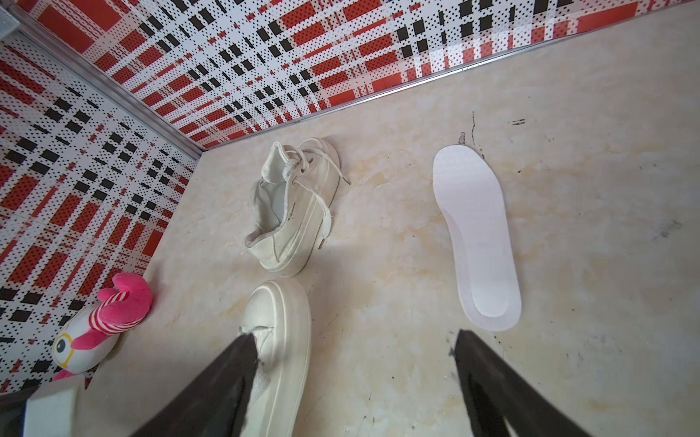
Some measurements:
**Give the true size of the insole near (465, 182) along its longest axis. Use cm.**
24.4 centimetres

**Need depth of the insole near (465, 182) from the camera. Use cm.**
34.3 centimetres

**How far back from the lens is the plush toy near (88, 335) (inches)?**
17.8 inches

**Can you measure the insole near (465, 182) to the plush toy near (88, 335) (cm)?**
70.3 centimetres

